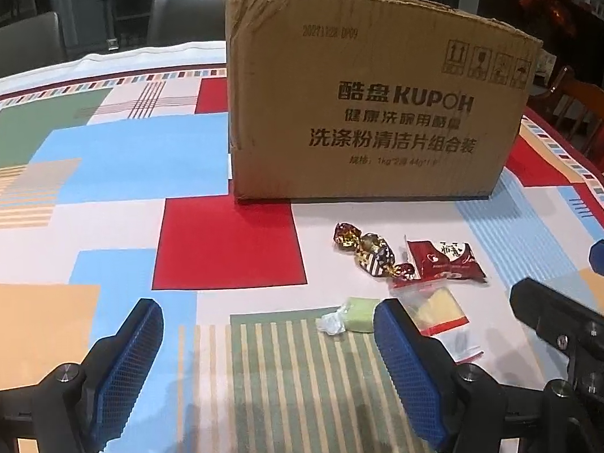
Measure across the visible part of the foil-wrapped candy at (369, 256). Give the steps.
Real span ≈ 2.2 cm
Opposite edges: (360, 266), (385, 240)
Span in the image = √((385 − 360)² + (266 − 240)²) = 36 px
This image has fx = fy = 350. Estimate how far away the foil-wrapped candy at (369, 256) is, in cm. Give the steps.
Distance from the camera = focal length × real span ÷ span in the image = 350 × 2.2 ÷ 36 = 21.4 cm
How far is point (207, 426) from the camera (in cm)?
14.1
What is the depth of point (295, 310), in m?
0.193
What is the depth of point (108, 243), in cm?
22.5
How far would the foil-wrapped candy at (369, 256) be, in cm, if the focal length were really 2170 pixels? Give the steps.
Distance from the camera = focal length × real span ÷ span in the image = 2170 × 2.2 ÷ 36 = 132.6 cm
